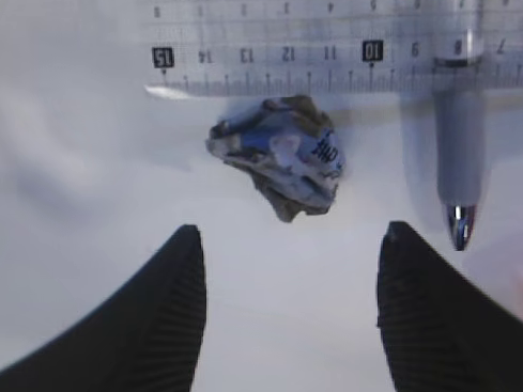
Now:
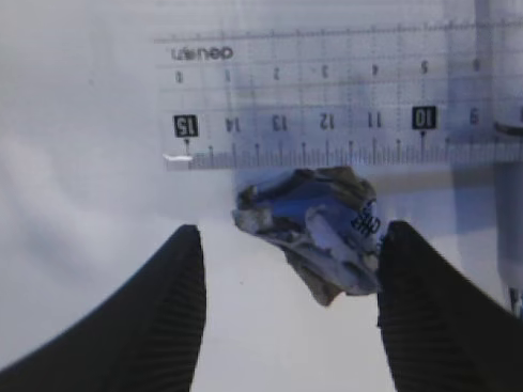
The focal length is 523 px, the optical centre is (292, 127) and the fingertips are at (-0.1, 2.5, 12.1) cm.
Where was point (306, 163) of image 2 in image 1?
[270, 93]
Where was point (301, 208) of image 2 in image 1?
[266, 137]
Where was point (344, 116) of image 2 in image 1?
[304, 50]
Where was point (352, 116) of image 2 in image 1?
[310, 50]
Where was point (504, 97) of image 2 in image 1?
[441, 33]
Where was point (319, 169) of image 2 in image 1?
[281, 98]
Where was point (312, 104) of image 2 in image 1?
[276, 38]
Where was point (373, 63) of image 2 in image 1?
[329, 1]
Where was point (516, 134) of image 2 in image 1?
[451, 65]
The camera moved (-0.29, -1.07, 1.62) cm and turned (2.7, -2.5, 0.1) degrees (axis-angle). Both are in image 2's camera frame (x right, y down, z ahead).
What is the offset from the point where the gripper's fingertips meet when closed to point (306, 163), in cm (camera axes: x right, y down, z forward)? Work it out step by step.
Match in image 1: (270, 93)
Lens distortion: small
Corrected for the turn = (270, 93) rotated by (-2.7, 2.5, -0.1) degrees = (293, 118)
Shift in y = 118 - 163 = -45 px
Pixels from centre = 118 - 127 = -9 px
Depth = (focal length × move down - pixels from centre × move ahead) / shift = (523 × (-1.07) - (-9) × 1.62) / (-45) = (-559.61 - (-14.58)) / (-45) = -545.03 / (-45) = 12.1 cm
Right of the camera = (x - centre x) × depth / focal length = (306 - 292) × 12.1 / 523 = 0.3 cm
Down from the camera = (y - centre y) × depth / focal length = (163 - 127) × 12.1 / 523 = 0.8 cm
Offset = (right, down, depth) - fingertips = (0.3, 0.8, 12.1) - (-0.1, 2.5, 12.1) = (0.4, -1.7, 0.0) cm
Between the fingers? maybe
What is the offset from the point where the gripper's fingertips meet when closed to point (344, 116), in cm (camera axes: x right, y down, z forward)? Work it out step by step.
Match in image 1: (304, 50)
Lens distortion: small
Corrected for the turn = (304, 50) rotated by (-2.7, 2.5, -0.1) degrees = (327, 75)
Shift in y = 75 - 116 = -41 px
Pixels from centre = 75 - 127 = -52 px
Depth = (focal length × move down - pixels from centre × move ahead) / shift = (523 × (-1.07) - (-52) × 1.62) / (-41) = (-559.61 - (-84.24)) / (-41) = -475.37 / (-41) = 11.6 cm
Right of the camera = (x - centre x) × depth / focal length = (344 - 292) × 11.6 / 523 = 1.2 cm
Down from the camera = (y - centre y) × depth / focal length = (116 - 127) × 11.6 / 523 = -0.2 cm
Offset = (right, down, depth) - fingertips = (1.2, -0.2, 11.6) - (-0.1, 2.5, 12.1) = (1.3, -2.7, -0.5) cm
Between the fingers? no
